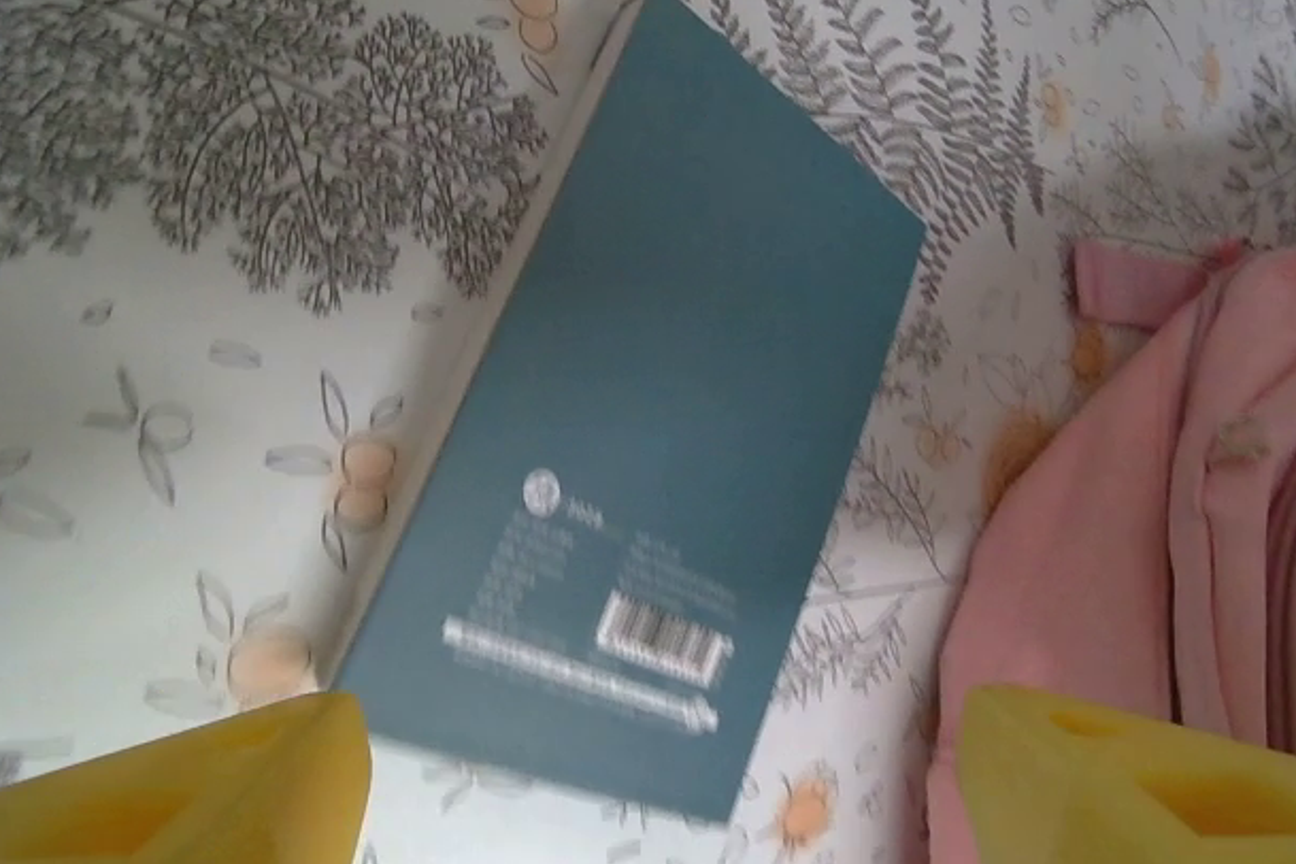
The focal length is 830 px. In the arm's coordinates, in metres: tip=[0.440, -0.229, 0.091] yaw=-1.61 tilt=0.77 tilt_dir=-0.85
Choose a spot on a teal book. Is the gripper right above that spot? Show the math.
Teal book: pixel (577, 622)
Spot straight below the gripper: (470, 641)
Offset right in the picture ≈ 0.021 m
Offset up in the picture ≈ 0.001 m
Picture right, in the arm's axes = (cos(yaw), sin(yaw)) = (cos(-1.61), sin(-1.61)) = (-0.039, -0.999)
Picture up, in the arm's axes = (-sin(yaw), cos(yaw)) = (0.999, -0.039)
Move = offset right × picture right + offset up × picture up = 0.021 × (-0.039, -0.999) + 0.001 × (0.999, -0.039) = (0.000, -0.021) m
Goal = tip + move = (0.440, -0.229) + (0.000, -0.021) = (0.440, -0.250) m
Length of the move = √(0.000² + (-0.021)²) = 0.021 m
Lined up (within 0.02 m)? 0.021 ≥ 0.02, so no
